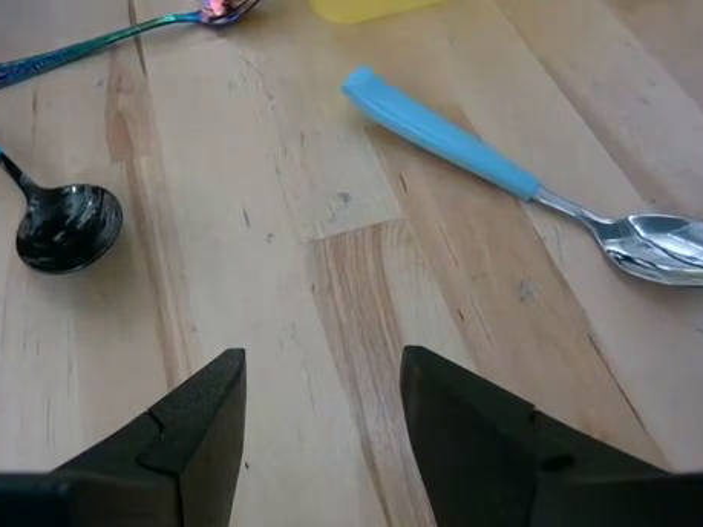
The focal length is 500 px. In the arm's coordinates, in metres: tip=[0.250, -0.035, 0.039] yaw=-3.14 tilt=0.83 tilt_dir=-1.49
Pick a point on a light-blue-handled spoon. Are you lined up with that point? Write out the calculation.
Light-blue-handled spoon: pixel (671, 250)
Spot straight below the gripper: (327, 420)
Error right in the image: about 0.115 m
Error up in the image: about 0.050 m
Image right, in the arm's axes = (cos(yaw), sin(yaw)) = (cos(-3.14), sin(-3.14)) = (-1.000, -0.002)
Image up, in the arm's axes = (-sin(yaw), cos(yaw)) = (0.002, -1.000)
Move = error right * image right + error up * image up = 0.115 * (-1.000, -0.002) + 0.050 * (0.002, -1.000) = (-0.115, -0.050) m
New position = tip + move = (0.250, -0.035) + (-0.115, -0.050) = (0.135, -0.085) m
Distance to move = sqrt((-0.115)^2 + (-0.050)^2) = 0.125 m
Lined up (within 0.02 m)? 0.125 >= 0.02, so no
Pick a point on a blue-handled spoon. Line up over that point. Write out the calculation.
Blue-handled spoon: pixel (69, 229)
Spot straight below the gripper: (327, 420)
Error right in the image: about -0.092 m
Error up in the image: about 0.067 m
Image right, in the arm's axes = (cos(yaw), sin(yaw)) = (cos(-3.14), sin(-3.14)) = (-1.000, -0.002)
Image up, in the arm's axes = (-sin(yaw), cos(yaw)) = (0.002, -1.000)
Move = error right * image right + error up * image up = -0.092 * (-1.000, -0.002) + 0.067 * (0.002, -1.000) = (0.092, -0.067) m
New position = tip + move = (0.250, -0.035) + (0.092, -0.067) = (0.342, -0.102) m
Distance to move = sqrt(0.092^2 + (-0.067)^2) = 0.114 m
Lined up before moving (within 0.02 m)? 0.114 >= 0.02, so no
